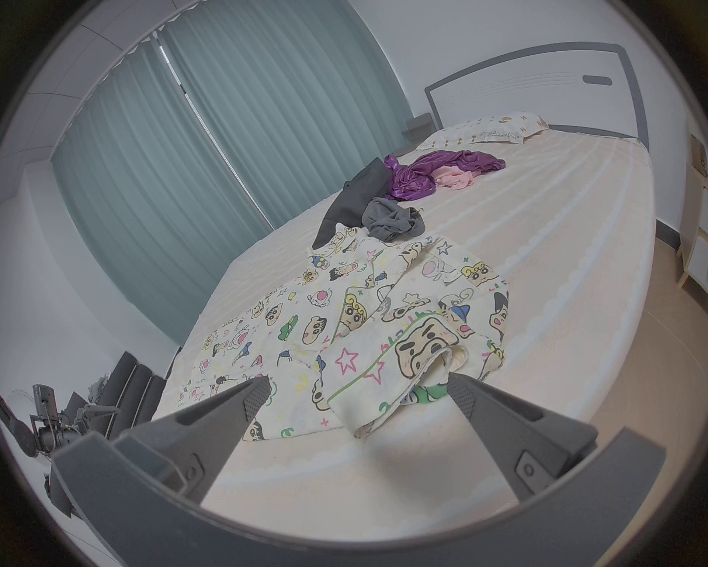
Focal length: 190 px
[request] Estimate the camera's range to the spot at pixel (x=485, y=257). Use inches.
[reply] 8.9 inches
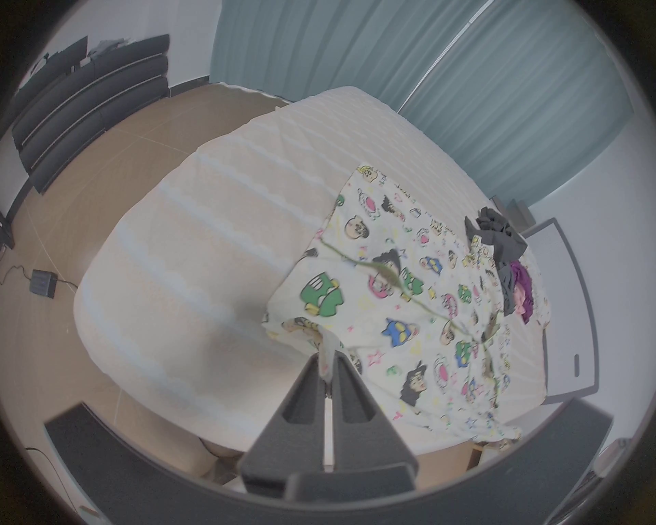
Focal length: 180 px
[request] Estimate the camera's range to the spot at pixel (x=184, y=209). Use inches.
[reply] 6.6 inches
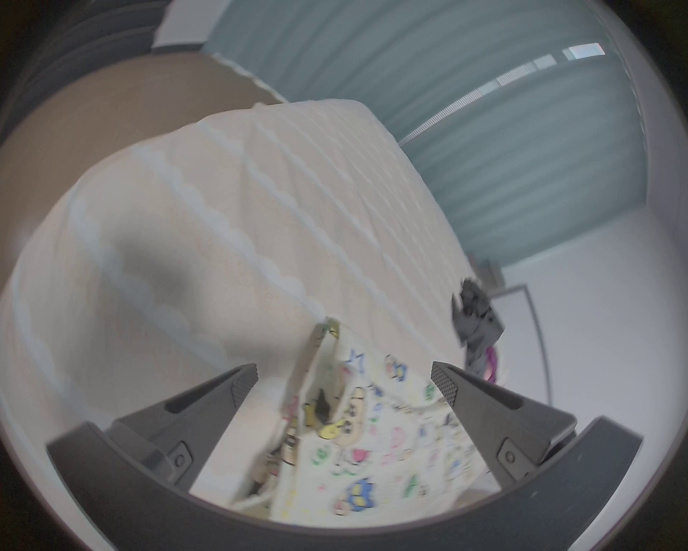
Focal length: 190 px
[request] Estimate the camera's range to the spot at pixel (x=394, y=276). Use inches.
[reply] 11.6 inches
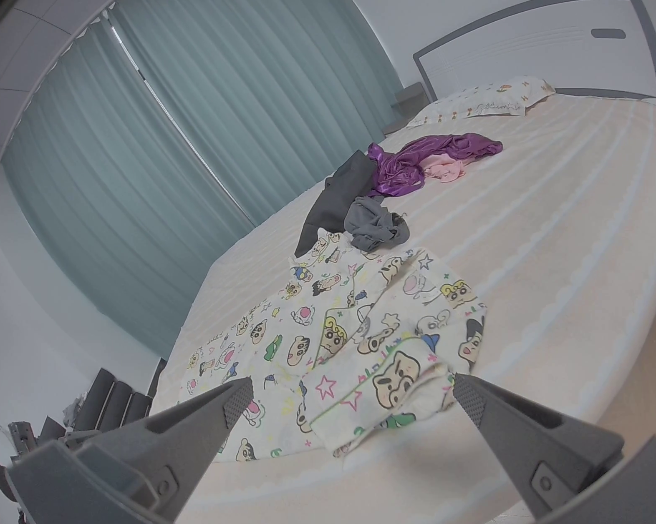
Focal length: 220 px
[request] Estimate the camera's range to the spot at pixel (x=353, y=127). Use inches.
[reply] 60.7 inches
